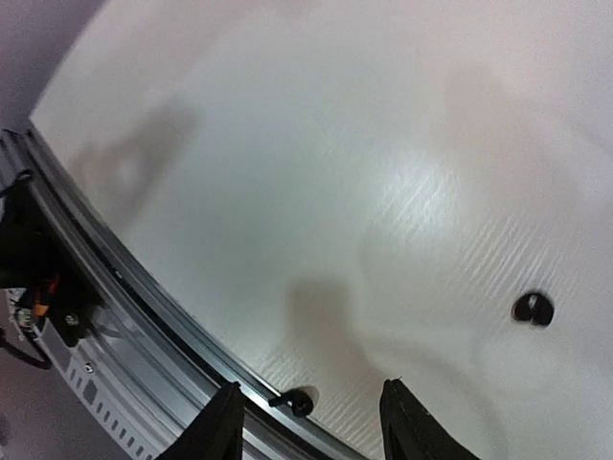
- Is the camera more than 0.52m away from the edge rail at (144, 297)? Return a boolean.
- False
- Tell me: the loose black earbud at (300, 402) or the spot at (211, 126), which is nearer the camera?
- The loose black earbud at (300, 402).
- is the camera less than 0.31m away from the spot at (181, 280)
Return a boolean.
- True
